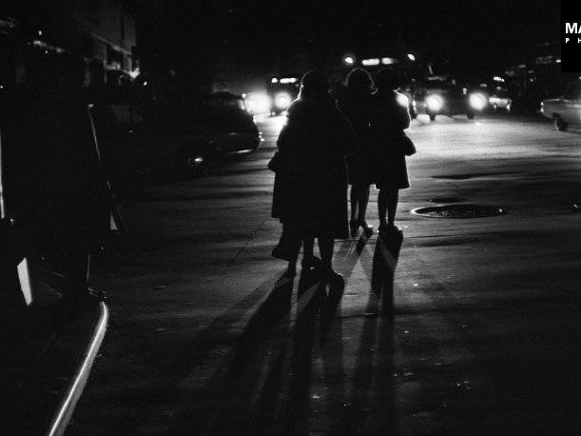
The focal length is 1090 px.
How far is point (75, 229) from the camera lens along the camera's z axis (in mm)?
7676

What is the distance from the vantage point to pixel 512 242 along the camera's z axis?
1028 centimetres

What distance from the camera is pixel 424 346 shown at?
20.9 ft

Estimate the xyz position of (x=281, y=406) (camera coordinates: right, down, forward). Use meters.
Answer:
(-0.04, 0.91, 5.25)

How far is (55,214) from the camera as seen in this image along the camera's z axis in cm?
768

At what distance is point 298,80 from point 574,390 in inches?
2889

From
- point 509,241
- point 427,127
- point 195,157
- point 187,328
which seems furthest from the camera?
point 427,127

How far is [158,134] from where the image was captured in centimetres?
2061

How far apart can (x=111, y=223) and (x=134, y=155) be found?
12191 mm

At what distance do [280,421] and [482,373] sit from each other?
1.27 metres

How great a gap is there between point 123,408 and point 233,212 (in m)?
8.45

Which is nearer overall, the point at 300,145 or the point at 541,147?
the point at 300,145

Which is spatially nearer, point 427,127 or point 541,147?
point 541,147

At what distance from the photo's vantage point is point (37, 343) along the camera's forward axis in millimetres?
6612

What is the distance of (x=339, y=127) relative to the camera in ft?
29.1

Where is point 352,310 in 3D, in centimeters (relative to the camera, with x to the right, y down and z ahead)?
(42, 64, 748)

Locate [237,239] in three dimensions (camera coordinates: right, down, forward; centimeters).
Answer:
(-55, 22, 1117)

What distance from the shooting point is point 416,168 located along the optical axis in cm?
1986

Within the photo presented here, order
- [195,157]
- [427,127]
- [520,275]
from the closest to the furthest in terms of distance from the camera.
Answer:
[520,275] < [195,157] < [427,127]

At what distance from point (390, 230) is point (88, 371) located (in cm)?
567

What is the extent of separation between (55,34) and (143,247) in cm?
2111

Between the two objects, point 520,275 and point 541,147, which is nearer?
point 520,275

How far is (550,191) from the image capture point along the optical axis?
49.1 ft
